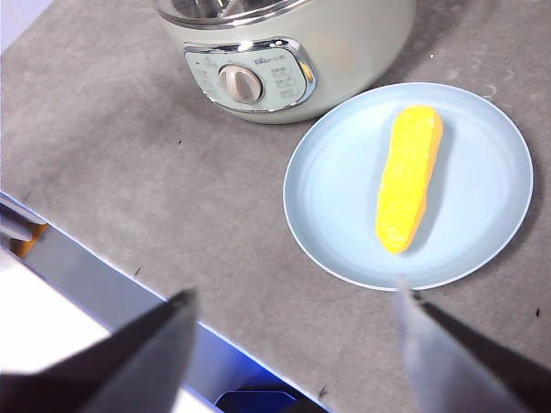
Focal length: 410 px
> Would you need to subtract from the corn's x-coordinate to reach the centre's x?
yes
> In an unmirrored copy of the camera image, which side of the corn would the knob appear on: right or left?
left
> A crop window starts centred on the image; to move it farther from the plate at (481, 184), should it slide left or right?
left
